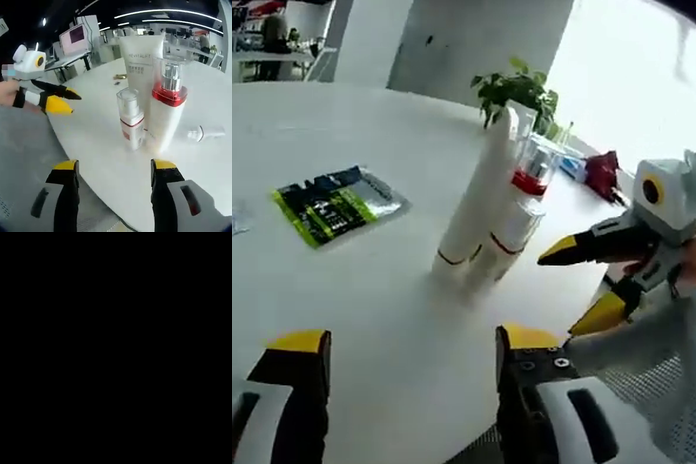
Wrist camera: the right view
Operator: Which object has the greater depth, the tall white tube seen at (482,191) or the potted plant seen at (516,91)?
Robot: the potted plant
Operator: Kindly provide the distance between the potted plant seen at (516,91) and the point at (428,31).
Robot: 290 cm
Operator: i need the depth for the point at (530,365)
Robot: 8 cm
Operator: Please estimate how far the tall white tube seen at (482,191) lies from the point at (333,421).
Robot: 21 cm
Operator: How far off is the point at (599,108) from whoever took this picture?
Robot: 189 cm
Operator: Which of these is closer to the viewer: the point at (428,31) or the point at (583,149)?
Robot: the point at (583,149)
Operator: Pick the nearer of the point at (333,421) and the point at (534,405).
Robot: the point at (534,405)
